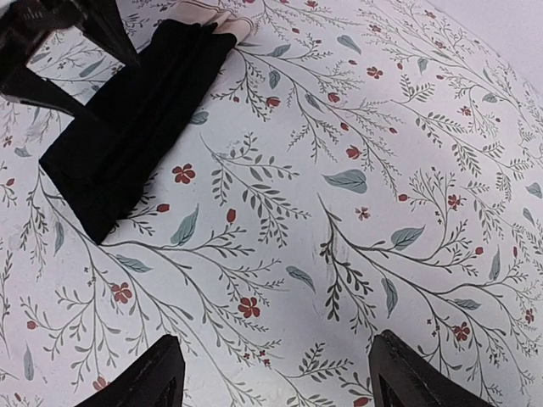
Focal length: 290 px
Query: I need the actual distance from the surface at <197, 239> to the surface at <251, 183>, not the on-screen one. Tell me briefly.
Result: Around 0.055 m.
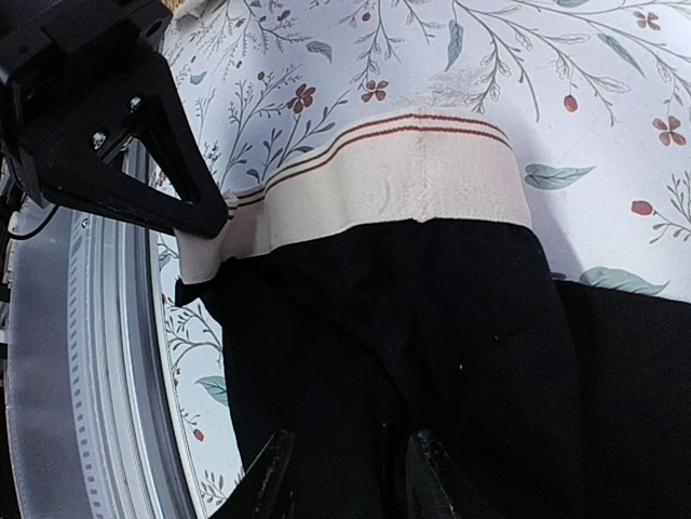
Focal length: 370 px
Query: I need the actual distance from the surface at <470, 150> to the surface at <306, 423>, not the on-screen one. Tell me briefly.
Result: Around 0.108 m.
